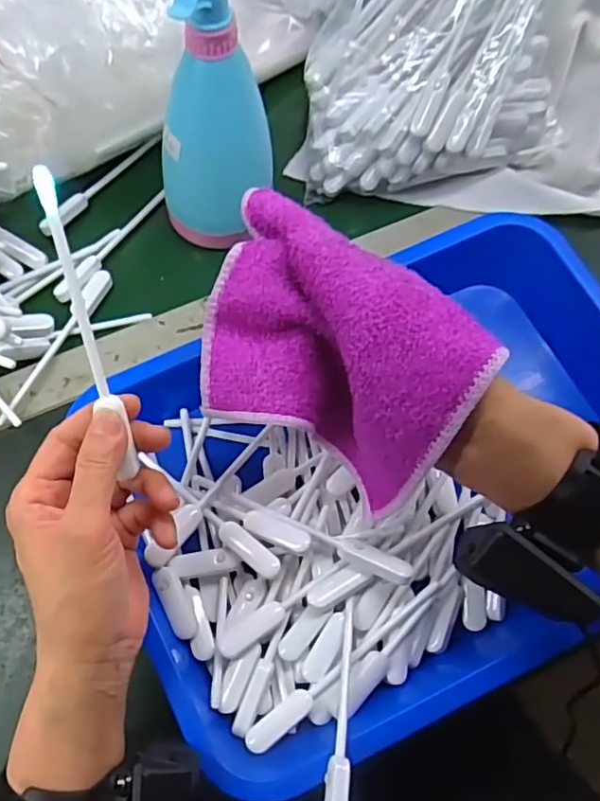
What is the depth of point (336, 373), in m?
0.279
